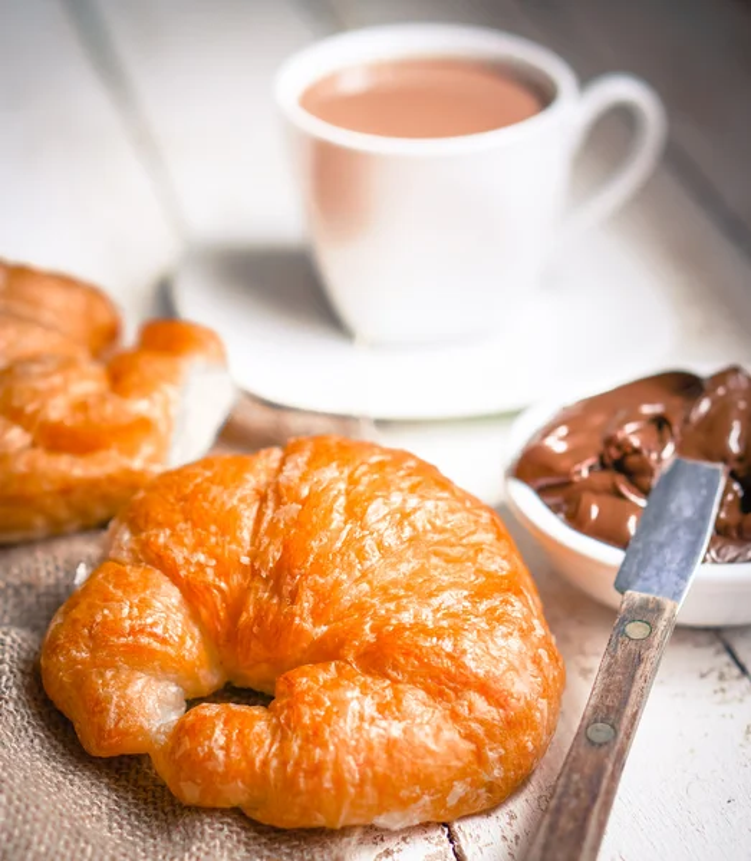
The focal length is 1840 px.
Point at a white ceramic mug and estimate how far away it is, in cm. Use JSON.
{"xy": [451, 188], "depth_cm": 54.2}
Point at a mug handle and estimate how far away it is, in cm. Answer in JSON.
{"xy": [639, 149], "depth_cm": 59.9}
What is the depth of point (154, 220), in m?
0.65
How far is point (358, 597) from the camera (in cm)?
43.8
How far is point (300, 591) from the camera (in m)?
0.44
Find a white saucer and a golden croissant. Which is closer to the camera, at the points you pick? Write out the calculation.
White saucer: at (427, 380), depth ≈ 55.7 cm
Golden croissant: at (313, 636), depth ≈ 43.6 cm
Comparison: 43.6 < 55.7
Closer: golden croissant
